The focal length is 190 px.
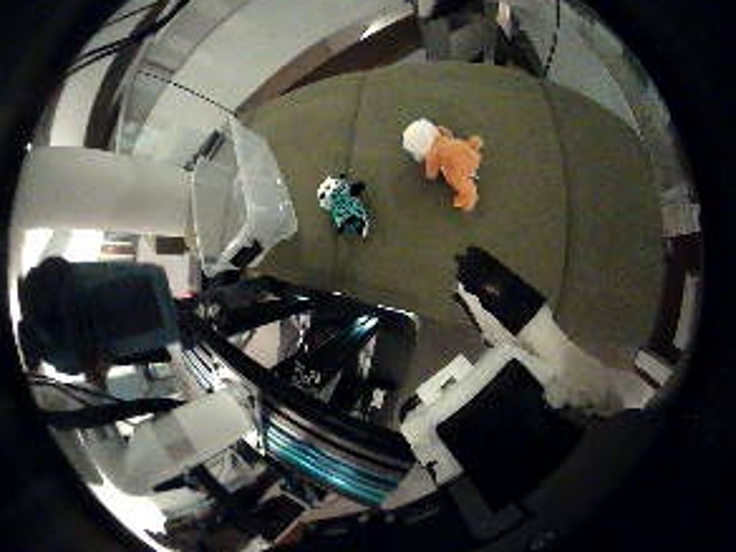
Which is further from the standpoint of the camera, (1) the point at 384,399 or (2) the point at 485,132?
(1) the point at 384,399

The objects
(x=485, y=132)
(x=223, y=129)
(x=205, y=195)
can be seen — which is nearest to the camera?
(x=485, y=132)

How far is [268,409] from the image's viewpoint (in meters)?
0.232

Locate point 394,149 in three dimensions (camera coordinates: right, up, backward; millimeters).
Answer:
(70, 310, -405)

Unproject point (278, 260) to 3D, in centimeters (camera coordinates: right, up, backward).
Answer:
(-28.3, 4.5, -55.5)

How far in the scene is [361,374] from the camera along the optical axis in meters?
0.585

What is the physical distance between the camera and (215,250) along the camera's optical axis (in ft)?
1.600

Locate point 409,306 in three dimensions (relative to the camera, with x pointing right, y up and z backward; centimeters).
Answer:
(9.7, -7.1, -43.3)

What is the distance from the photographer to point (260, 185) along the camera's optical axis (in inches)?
15.23

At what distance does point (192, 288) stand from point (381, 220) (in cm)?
195.6

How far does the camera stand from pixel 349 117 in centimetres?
43.2

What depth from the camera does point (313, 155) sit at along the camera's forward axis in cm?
47.8

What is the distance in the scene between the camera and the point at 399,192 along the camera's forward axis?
41.3cm

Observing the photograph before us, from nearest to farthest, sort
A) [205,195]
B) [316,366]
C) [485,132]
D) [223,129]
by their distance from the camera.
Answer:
1. [316,366]
2. [485,132]
3. [223,129]
4. [205,195]

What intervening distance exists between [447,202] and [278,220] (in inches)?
15.64

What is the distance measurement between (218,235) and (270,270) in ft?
0.757

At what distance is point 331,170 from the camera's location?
1.527ft

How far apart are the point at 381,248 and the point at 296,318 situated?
422mm

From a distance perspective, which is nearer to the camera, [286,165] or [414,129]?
[414,129]

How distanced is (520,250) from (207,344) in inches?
26.27

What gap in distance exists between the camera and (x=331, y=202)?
417 mm

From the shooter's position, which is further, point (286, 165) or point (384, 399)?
point (384, 399)

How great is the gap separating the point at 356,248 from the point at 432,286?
0.660 ft
